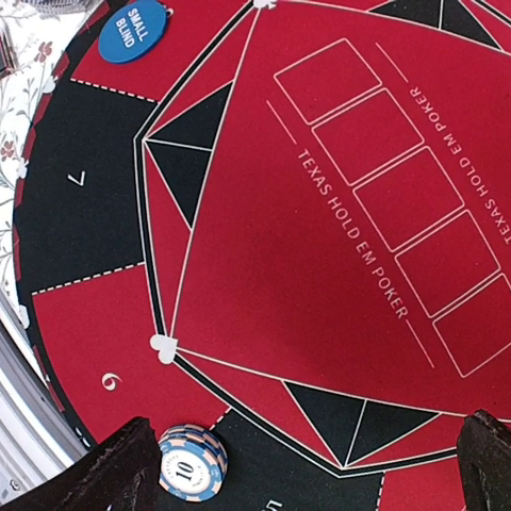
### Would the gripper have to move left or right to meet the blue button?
Left

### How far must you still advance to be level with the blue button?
Approximately 6.2 inches

